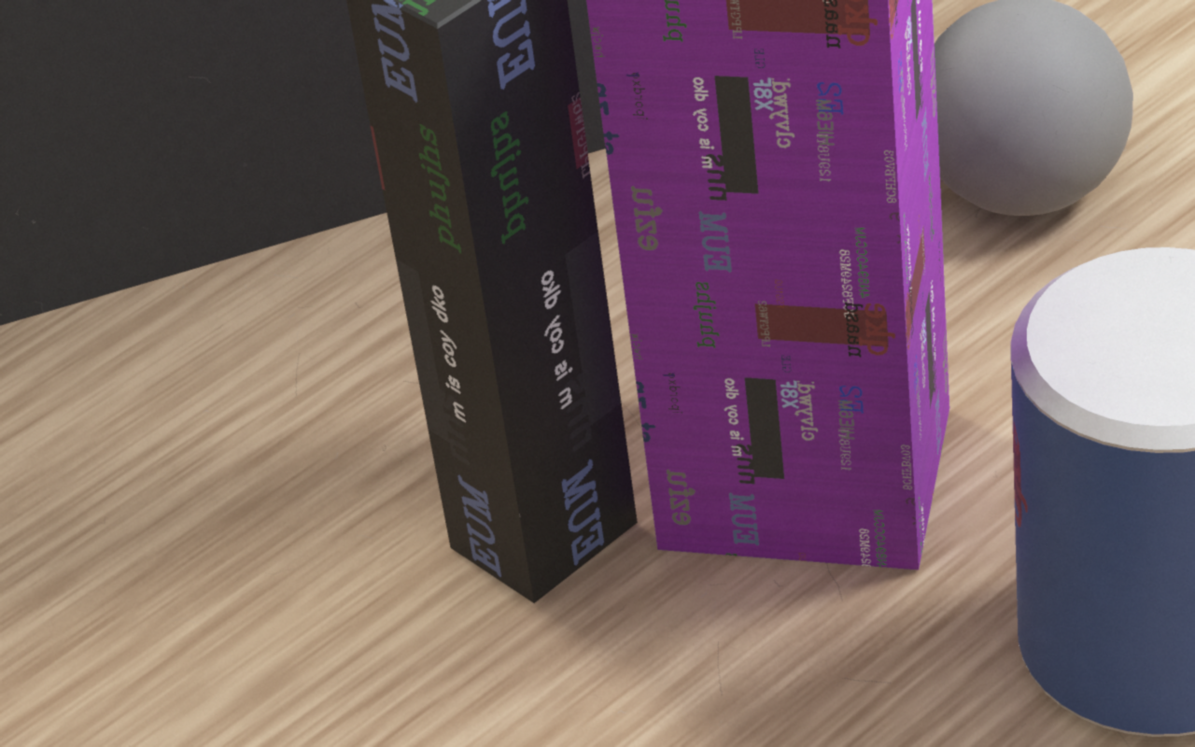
* **Euclidean distance the ball at <1029, 105> to the spot at <102, 429>:** 29.3 cm.
* **the spot at <502, 215>/the ball at <1029, 105> farther from lens:** The ball at <1029, 105>.
* **the spot at <399, 309> depth from viewpoint:** 99.9 cm.
* **the spot at <591, 59> ↔ the spot at <399, 309> distance:** 10.3 cm.
* **estimated depth of the spot at <591, 59>:** 102.4 cm.
